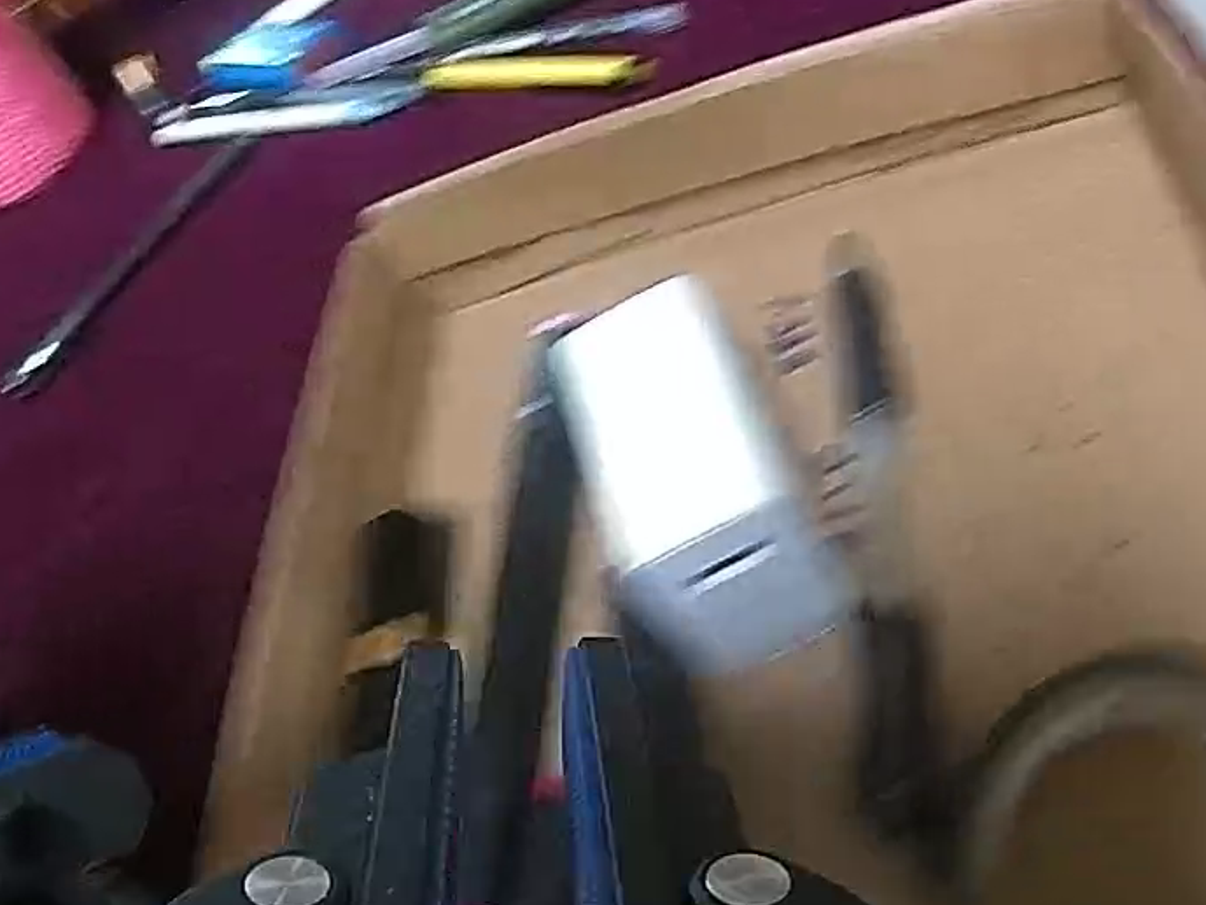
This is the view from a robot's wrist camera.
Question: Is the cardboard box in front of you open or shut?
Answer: Open at the top

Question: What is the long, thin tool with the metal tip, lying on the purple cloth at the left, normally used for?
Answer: It looks like a screwdriver, which is normally used for turning screws.

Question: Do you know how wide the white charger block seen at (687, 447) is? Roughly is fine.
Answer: Roughly 3 centimeters.

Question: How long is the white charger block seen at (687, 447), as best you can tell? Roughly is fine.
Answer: Roughly 7 centimeters.

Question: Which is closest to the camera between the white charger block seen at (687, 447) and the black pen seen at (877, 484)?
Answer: The white charger block.

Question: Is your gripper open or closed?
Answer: Partly open

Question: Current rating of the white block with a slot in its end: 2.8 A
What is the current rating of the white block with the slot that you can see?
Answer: The white block is rated at 2.8 A.

